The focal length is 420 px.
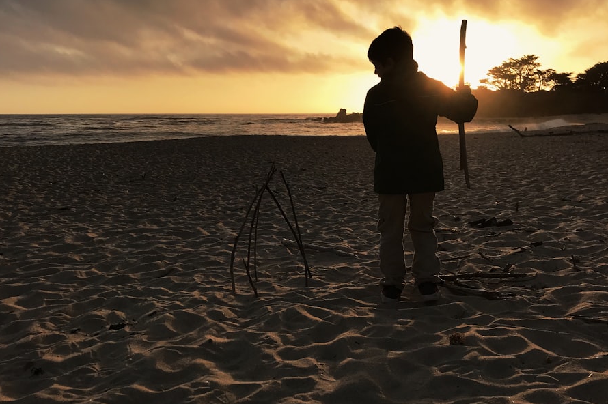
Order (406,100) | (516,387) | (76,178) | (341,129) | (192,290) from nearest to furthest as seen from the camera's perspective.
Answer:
(516,387) → (406,100) → (192,290) → (76,178) → (341,129)

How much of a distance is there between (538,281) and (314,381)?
2.75m

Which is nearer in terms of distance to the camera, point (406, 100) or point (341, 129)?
point (406, 100)

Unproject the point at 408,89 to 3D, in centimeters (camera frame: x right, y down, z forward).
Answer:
(86, -93, 342)

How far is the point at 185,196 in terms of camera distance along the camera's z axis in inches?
375

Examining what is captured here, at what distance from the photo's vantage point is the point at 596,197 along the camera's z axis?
7.54 m

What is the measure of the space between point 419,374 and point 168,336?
192 cm

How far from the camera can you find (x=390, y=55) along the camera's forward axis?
11.1 feet

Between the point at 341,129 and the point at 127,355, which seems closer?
the point at 127,355

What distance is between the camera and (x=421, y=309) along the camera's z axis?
362 cm

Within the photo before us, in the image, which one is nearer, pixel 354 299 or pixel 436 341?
pixel 436 341

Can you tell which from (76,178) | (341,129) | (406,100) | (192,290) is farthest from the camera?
(341,129)

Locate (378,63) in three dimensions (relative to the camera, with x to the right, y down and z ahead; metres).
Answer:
(0.62, -1.16, 3.45)

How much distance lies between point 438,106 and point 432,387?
2110mm

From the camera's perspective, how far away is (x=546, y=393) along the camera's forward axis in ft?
7.77

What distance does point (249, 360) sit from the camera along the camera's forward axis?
2888 millimetres

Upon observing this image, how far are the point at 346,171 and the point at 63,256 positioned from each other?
911 centimetres

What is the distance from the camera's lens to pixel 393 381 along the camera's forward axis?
2560 mm

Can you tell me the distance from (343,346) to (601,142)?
1951cm

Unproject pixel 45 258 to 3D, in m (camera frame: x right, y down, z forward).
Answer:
(-3.35, 0.74, 5.33)

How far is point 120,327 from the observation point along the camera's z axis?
136 inches

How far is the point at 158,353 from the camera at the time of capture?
2983 millimetres

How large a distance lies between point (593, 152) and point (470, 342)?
47.5 feet
